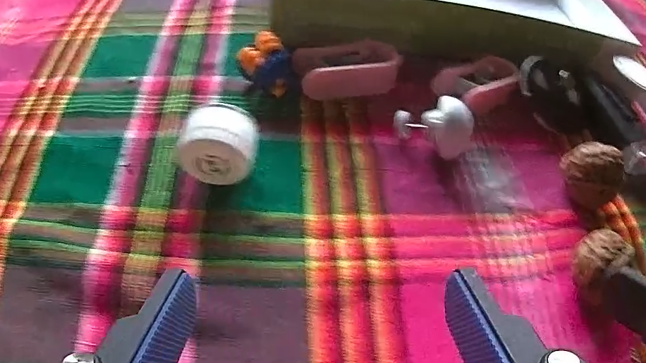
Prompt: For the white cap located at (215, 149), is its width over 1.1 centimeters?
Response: yes

